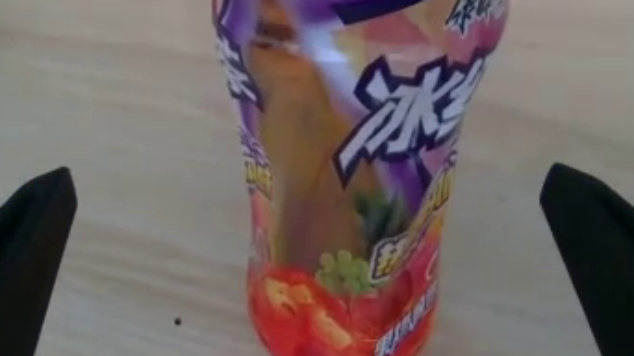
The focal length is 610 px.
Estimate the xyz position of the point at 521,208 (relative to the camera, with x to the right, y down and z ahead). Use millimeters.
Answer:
(91, 14, 282)

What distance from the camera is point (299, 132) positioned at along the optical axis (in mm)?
135

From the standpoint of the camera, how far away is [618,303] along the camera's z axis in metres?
0.10

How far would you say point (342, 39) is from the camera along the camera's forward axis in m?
0.11

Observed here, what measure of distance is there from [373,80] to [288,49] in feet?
0.06

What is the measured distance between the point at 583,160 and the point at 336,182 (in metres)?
0.20

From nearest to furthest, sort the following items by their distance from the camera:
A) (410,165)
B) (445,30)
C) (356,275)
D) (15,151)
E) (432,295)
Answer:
(445,30) < (410,165) < (356,275) < (432,295) < (15,151)

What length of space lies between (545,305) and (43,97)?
28.8cm

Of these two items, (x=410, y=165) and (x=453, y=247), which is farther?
(x=453, y=247)

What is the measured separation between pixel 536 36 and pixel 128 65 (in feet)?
0.82

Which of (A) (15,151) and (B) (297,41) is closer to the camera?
(B) (297,41)

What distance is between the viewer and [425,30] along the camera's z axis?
11.4cm

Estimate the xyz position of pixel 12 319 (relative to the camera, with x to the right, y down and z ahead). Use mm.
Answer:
(-45, 21, 86)

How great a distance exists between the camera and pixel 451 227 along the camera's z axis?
0.893 ft

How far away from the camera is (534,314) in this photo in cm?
24.0

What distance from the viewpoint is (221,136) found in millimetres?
320

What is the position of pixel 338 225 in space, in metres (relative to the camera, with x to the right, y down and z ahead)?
(0.005, 0.012, 0.158)

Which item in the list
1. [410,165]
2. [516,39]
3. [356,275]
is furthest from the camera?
[516,39]

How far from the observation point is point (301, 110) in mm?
129

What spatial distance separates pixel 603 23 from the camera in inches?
15.65

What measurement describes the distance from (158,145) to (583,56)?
0.25m

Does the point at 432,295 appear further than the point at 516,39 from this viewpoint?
No

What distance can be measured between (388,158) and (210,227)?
150mm
